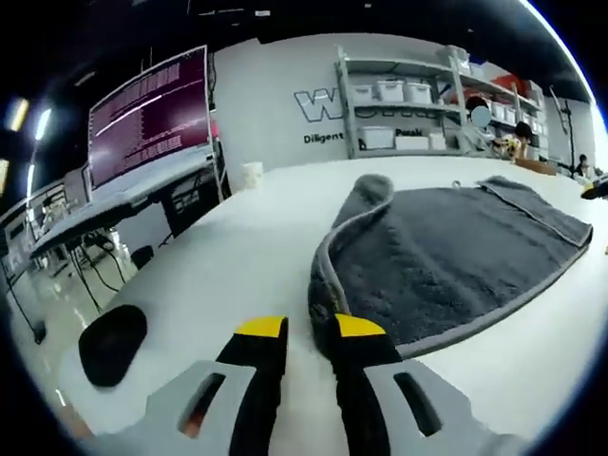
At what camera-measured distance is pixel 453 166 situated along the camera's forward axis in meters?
0.631

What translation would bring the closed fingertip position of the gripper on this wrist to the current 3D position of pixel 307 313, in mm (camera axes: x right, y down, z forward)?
(2, 16, 22)

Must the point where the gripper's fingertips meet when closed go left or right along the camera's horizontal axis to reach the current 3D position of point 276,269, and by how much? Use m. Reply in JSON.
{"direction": "left", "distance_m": 0.030}

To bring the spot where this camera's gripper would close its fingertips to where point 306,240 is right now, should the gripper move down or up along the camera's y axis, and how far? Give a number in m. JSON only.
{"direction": "up", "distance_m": 0.034}

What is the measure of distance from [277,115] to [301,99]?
0.392 meters

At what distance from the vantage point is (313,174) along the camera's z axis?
72.0 centimetres

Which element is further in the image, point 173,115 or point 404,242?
point 173,115

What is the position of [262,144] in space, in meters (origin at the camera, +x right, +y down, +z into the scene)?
(-0.600, -1.099, 2.470)

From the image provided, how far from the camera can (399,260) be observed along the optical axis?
0.173 metres

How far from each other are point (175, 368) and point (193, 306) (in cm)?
7.2

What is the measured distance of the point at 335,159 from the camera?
261.2cm

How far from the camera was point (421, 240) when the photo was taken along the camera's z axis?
0.196m

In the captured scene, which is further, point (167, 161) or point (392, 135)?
point (392, 135)

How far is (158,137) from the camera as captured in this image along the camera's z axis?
10.36 inches

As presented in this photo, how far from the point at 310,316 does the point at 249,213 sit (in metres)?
0.305

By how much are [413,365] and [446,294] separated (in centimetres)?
9.6

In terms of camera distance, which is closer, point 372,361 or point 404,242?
point 372,361

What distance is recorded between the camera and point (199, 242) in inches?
11.89

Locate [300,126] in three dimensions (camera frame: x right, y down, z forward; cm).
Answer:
(-9.6, -134.6, 245.1)

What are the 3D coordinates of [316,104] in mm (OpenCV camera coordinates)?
(119, -1634, 2326)

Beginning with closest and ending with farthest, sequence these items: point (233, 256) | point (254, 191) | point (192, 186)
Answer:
point (233, 256)
point (254, 191)
point (192, 186)

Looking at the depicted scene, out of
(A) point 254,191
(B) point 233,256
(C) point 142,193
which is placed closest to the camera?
(C) point 142,193

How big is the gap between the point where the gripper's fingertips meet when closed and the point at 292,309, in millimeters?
33

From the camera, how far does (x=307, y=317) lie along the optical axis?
142 millimetres

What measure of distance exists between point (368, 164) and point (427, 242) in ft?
2.244

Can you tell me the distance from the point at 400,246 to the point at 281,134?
8.649 feet

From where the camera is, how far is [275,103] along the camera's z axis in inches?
90.25
